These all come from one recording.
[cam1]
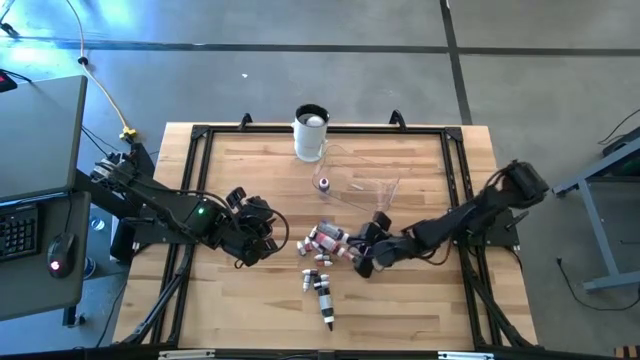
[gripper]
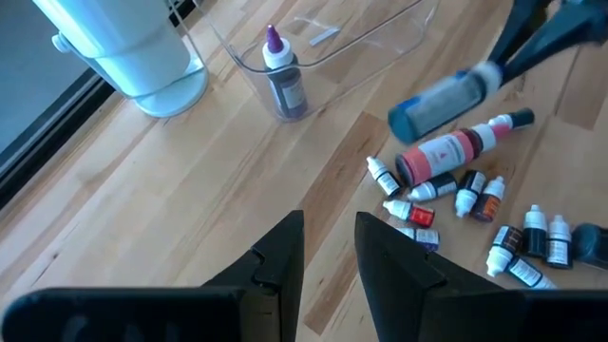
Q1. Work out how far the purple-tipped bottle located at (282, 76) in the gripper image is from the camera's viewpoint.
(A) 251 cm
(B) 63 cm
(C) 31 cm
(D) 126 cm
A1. C

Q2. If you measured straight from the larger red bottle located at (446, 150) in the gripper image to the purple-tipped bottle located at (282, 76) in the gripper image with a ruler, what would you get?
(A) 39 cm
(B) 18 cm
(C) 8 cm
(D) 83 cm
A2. B

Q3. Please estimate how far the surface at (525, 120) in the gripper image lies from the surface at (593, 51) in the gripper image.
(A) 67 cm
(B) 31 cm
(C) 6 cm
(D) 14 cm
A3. D

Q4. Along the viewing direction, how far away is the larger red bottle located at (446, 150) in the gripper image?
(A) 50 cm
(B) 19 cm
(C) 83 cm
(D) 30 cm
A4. D

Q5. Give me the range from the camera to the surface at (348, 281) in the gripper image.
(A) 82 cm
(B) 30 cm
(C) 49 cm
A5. B

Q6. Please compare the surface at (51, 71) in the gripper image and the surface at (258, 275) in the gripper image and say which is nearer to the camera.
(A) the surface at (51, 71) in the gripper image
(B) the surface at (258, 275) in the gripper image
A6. B

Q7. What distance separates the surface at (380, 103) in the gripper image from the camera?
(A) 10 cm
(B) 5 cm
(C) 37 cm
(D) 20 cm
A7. C

